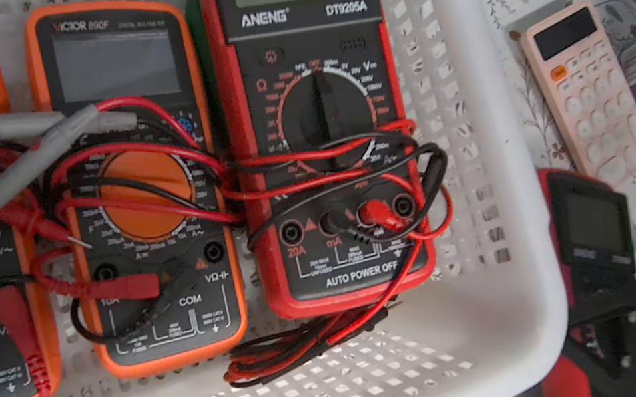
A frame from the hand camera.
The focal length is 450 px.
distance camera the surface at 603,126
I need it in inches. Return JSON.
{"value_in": 15.8}
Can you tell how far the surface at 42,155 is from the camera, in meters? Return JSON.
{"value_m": 0.180}
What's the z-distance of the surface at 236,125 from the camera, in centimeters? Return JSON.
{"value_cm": 21.6}
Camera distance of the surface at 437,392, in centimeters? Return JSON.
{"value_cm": 18.4}
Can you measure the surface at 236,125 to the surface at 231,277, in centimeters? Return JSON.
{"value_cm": 6.9}
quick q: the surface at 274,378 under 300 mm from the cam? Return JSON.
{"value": true}
